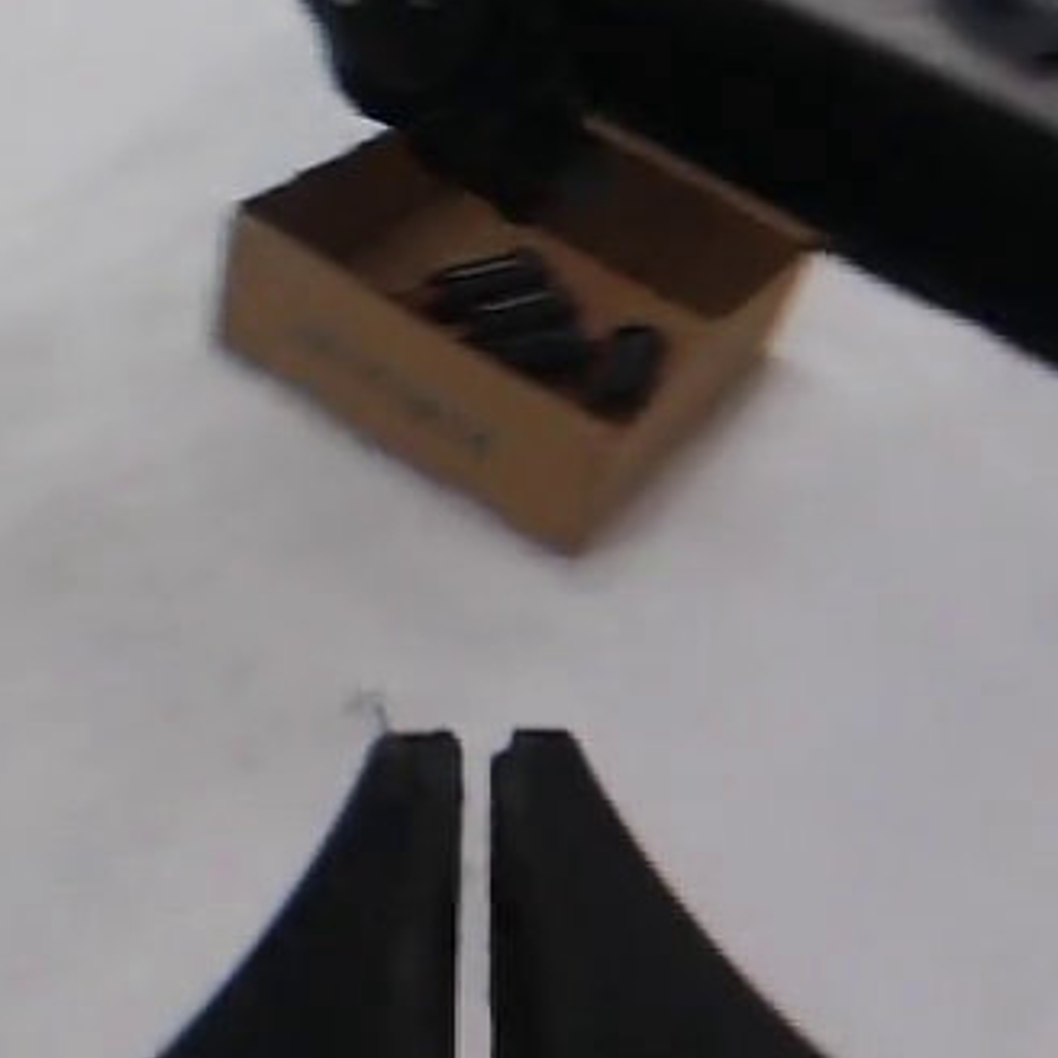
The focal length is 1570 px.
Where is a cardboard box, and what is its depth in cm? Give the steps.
Pixel: (675, 249)
Endpoints: (314, 171), (713, 409)
Size in the image = sqrt((713 - 314)^2 + (409 - 171)^2) = 465 px
Real size: about 16.2 cm
Depth = focal length * real size / size in the image = 1570 * 16.2 / 465 = 54.7 cm
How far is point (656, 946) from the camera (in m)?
0.086
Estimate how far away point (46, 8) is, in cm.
68.0
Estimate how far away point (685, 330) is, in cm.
59.4
